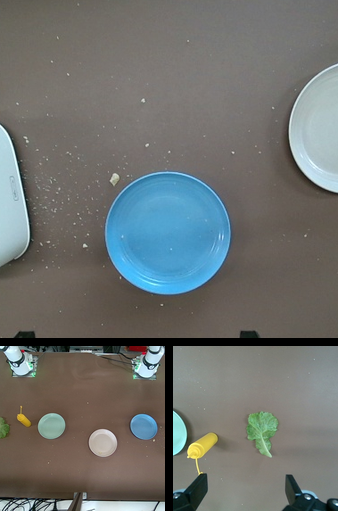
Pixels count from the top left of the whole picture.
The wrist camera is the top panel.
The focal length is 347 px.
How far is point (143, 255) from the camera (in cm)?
57.4
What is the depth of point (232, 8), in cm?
52.2
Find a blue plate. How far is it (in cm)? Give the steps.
Pixel: (168, 232)
Edge pixels: (104, 233), (230, 233)
Apparent span = 230 - 104 = 126 px
True span ≈ 20.0 cm
Distance = focal length · true span / apparent span = 347 · 20.0 / 126 = 55.1 cm
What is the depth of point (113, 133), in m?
0.55
